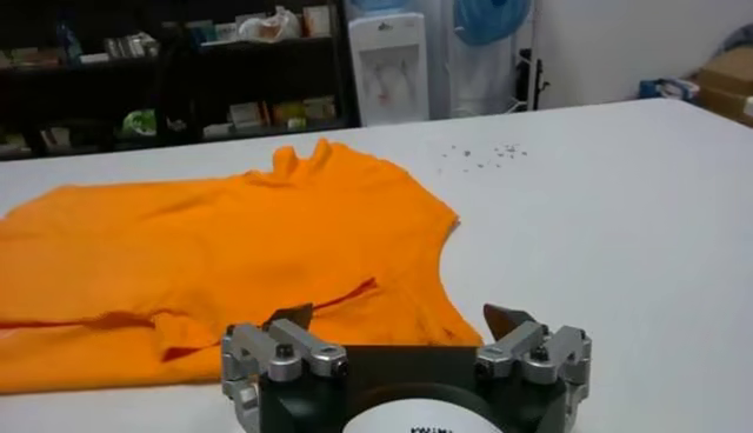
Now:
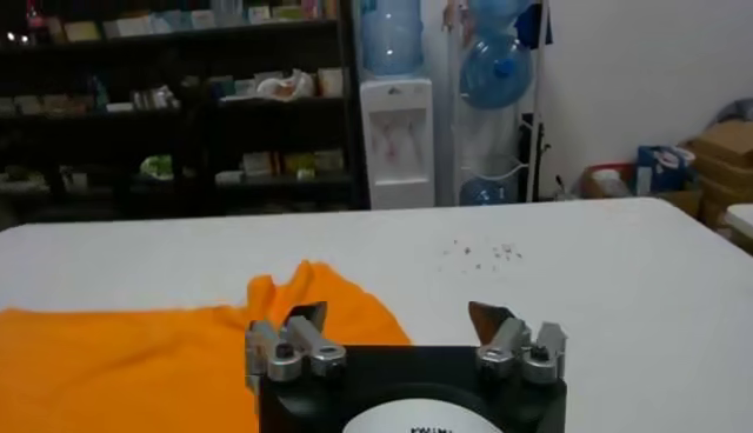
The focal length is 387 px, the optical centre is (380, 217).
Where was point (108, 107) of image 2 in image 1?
[82, 59]
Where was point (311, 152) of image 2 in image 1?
[300, 100]
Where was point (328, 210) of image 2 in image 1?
hidden
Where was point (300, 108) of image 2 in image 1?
[286, 51]
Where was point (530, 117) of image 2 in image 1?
[528, 52]
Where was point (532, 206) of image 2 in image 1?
[535, 113]
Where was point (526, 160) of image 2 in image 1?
[524, 98]
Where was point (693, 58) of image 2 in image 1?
out of view
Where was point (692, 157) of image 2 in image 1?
[696, 88]
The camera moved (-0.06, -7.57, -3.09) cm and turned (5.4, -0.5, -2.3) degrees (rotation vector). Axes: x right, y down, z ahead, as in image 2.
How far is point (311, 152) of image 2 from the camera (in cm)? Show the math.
Match in image 1: (300, 100)
Lens distortion: small
Corrected for the turn = (300, 100) rotated by (-5.4, 0.5, 2.3) degrees = (309, 136)
Disparity in y = 136 − 152 = -16 px
Pixels from centre = 136 − 217 = -81 px
Depth = (focal length × move down − pixels from centre × move ahead) ÷ disparity = (387 × (-7.57) − (-81) × (-3.09)) ÷ (-16) = (-2929.59 − 250.29) ÷ (-16) = -3179.88 ÷ (-16) = 198.7 cm
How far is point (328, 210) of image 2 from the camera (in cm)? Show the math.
Match in image 1: hidden, so can't triangulate
Depth ≈ 210.7 cm
